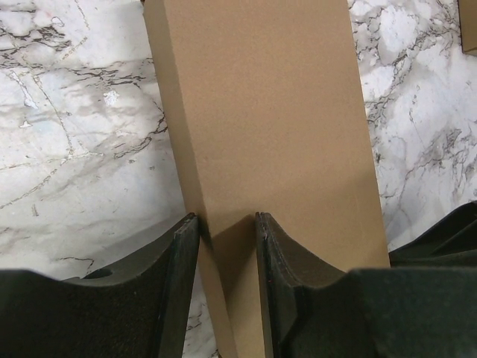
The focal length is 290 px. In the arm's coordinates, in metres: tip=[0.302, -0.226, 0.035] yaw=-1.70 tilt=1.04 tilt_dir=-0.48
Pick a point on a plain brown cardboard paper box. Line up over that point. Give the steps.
Plain brown cardboard paper box: at (258, 76)
Going straight down, the gripper lands at: (227, 219)
Gap right in the picture ≈ 0.011 m
Gap up in the picture ≈ 0.072 m
Picture right, in the arm's axes = (cos(yaw), sin(yaw)) = (cos(-1.70), sin(-1.70)) = (-0.129, -0.992)
Picture up, in the arm's axes = (-sin(yaw), cos(yaw)) = (0.992, -0.129)
Move = gap right × picture right + gap up × picture up = 0.011 × (-0.129, -0.992) + 0.072 × (0.992, -0.129) = (0.070, -0.020) m
New position = tip + move = (0.302, -0.226) + (0.070, -0.020) = (0.372, -0.246) m
Length of the move = √(0.070² + (-0.020)²) = 0.073 m
Already lined up (within 0.02 m)? 0.073 ≥ 0.02, so no
